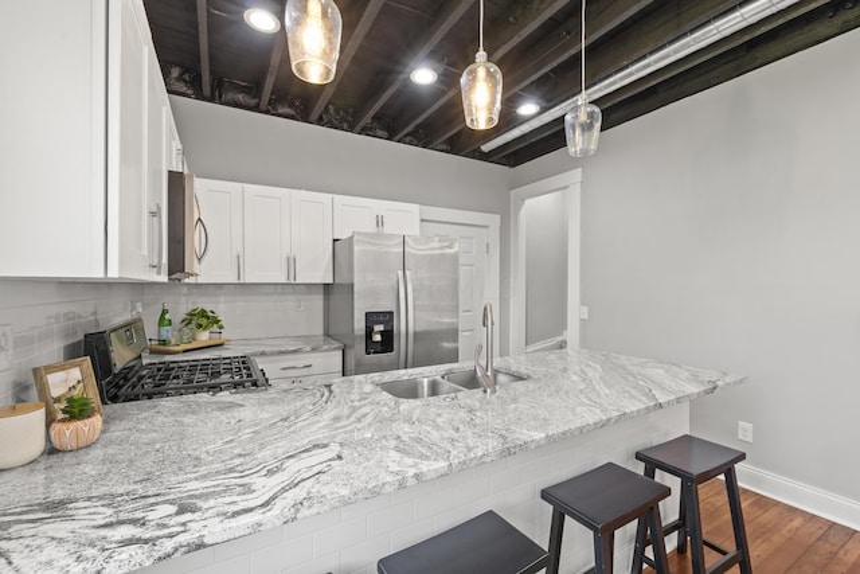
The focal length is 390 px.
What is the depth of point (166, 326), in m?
2.82
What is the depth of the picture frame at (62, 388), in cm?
110.2
